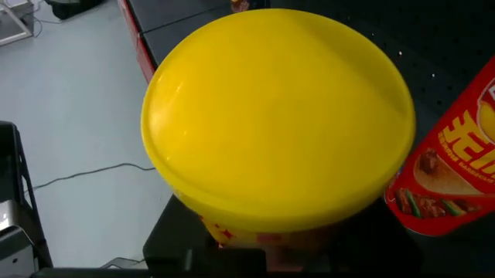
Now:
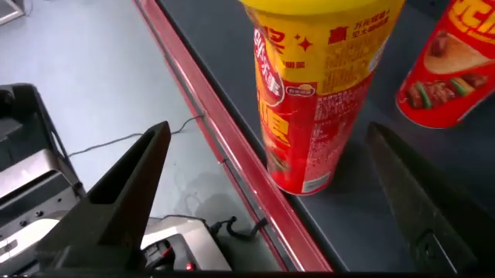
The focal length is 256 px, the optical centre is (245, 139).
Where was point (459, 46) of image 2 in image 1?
[449, 172]
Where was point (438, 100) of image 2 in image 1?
[429, 213]
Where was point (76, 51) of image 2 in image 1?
[77, 75]
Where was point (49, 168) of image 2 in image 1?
[10, 223]
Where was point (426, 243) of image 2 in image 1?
on the gripper
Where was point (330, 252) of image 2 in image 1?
out of view
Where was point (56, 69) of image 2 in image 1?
[53, 91]
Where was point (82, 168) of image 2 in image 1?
[63, 196]
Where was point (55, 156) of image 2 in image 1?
[19, 208]
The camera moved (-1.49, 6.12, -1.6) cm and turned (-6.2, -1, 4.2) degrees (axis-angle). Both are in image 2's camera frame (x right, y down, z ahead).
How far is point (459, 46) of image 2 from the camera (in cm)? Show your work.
Match in image 1: (449, 172)
Lens distortion: small
Without the rotation = (449, 172) rotated by (6.2, 1, -4.2) degrees = (456, 129)
Disparity in y = 129 - 46 = 83 px
Pixels from centre = 129 - 139 = -10 px
Depth = (focal length * move down - pixels from centre * move ahead) / disparity = (256 * 6.12 - (-10) * (-1.6)) / 83 = (1566.72 - 16) / 83 = 1550.72 / 83 = 18.7 cm
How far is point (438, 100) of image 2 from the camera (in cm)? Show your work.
Match in image 1: (429, 213)
Lens distortion: small
Without the rotation = (429, 213) rotated by (6.2, 1, -4.2) degrees = (436, 171)
Disparity in y = 171 - 100 = 71 px
Pixels from centre = 171 - 139 = 32 px
Depth = (focal length * move down - pixels from centre * move ahead) / disparity = (256 * 6.12 - 32 * (-1.6)) / 71 = (1566.72 - (-51.2)) / 71 = 1617.92 / 71 = 22.8 cm
